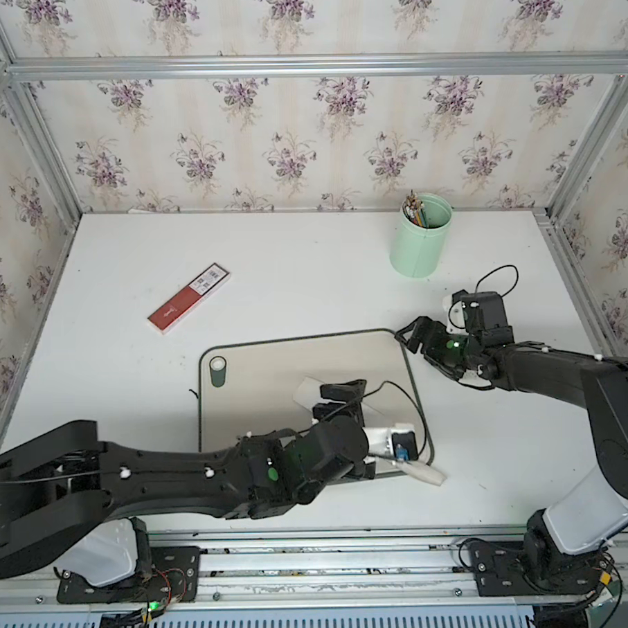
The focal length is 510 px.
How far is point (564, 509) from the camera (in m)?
0.623
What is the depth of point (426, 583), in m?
0.741
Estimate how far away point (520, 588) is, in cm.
73.0
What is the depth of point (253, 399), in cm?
91.7
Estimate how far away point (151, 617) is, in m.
0.705
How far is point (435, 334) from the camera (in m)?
0.868
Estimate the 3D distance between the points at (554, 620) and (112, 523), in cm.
66.3
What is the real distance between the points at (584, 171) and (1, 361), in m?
1.306
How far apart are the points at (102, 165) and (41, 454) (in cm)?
84.5
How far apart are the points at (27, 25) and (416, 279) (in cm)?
90.6
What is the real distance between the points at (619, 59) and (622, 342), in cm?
56.3
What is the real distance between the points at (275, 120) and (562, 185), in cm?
70.5
